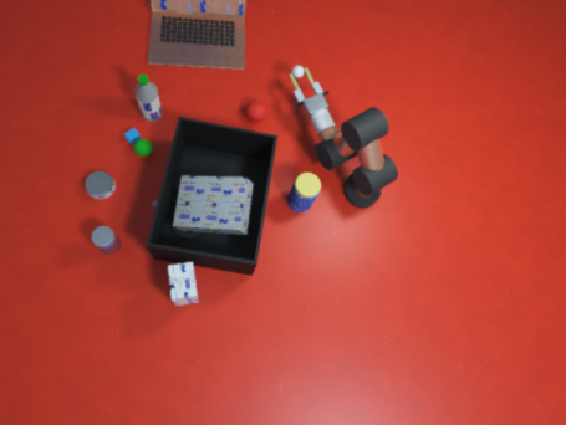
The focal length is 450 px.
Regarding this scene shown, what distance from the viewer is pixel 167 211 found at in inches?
53.99

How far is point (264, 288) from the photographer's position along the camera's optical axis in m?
1.367

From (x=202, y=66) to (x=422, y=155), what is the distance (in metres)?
0.843

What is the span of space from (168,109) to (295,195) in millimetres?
543

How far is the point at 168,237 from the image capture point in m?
1.370

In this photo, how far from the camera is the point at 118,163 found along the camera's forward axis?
1.423 metres

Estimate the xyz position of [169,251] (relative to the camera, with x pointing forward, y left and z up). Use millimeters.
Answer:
(1213, 308, -106)

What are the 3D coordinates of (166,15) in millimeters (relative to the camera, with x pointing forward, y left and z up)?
(1608, 428, 720)

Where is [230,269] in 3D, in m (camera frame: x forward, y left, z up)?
(1.323, 0.155, -0.167)

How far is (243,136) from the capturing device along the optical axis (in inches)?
53.48

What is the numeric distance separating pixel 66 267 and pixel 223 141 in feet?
1.961

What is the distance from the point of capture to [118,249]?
4.365 ft

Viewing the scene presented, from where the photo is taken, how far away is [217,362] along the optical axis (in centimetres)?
128.4

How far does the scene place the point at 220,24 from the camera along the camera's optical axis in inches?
64.16

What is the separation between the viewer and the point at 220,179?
4.269 ft
